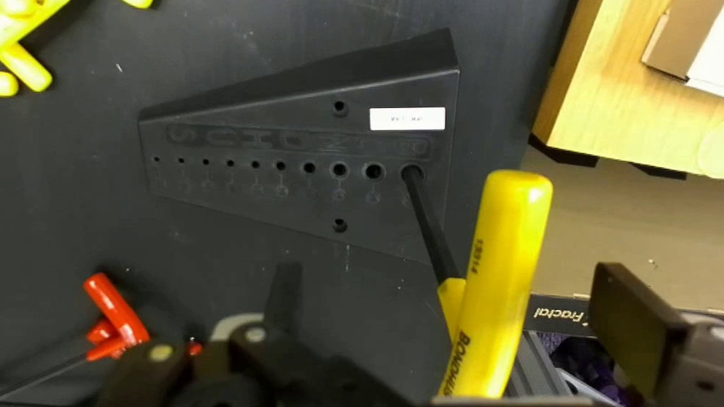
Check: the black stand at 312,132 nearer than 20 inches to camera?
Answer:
Yes.
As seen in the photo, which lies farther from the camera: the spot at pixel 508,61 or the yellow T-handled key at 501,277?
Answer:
The spot at pixel 508,61, I'd say.
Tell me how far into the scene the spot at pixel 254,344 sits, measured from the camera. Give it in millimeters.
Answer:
The spot at pixel 254,344 sits about 109 millimeters away.
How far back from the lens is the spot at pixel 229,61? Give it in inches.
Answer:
Roughly 13.0 inches.
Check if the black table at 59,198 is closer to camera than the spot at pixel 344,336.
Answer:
Yes.
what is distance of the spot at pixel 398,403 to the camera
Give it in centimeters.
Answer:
Maybe 8.7 centimeters.
